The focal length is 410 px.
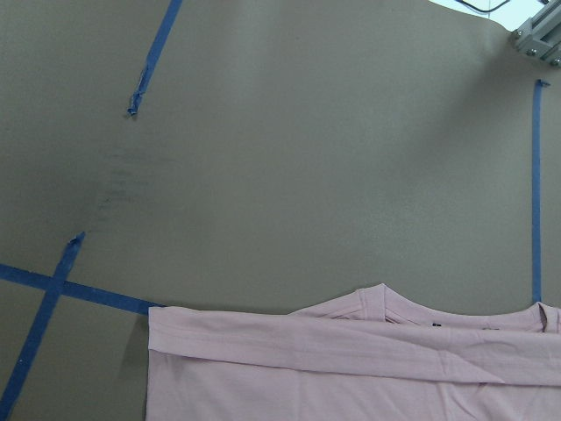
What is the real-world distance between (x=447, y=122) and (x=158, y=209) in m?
0.299

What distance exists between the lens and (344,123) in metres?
0.390

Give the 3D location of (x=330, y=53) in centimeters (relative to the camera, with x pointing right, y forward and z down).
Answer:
(5.0, 41.1, -16.1)

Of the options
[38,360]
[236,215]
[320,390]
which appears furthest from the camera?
[236,215]

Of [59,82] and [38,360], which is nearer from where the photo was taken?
[38,360]

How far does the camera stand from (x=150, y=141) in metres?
0.341

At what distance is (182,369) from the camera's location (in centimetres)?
29.4

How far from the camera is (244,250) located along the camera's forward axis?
33.1 centimetres

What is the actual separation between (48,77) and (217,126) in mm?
144

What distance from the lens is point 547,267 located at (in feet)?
1.287

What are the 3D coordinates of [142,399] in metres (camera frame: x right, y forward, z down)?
(-0.096, 0.284, 0.130)

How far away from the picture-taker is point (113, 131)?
1.106 feet

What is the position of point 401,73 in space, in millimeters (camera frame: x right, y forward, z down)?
(126, 425, -145)

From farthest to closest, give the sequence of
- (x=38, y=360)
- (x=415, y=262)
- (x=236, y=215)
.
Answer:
(x=415, y=262) > (x=236, y=215) > (x=38, y=360)

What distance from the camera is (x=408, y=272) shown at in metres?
0.357

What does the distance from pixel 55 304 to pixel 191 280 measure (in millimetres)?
95

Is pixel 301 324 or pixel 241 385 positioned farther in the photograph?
pixel 301 324

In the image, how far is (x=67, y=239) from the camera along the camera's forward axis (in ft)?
0.996

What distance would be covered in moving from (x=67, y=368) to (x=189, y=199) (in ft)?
0.487

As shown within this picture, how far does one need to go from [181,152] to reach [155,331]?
146mm

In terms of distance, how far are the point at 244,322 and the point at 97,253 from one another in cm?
12.1

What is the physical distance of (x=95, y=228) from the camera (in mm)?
310

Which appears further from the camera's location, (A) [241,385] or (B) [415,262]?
(B) [415,262]
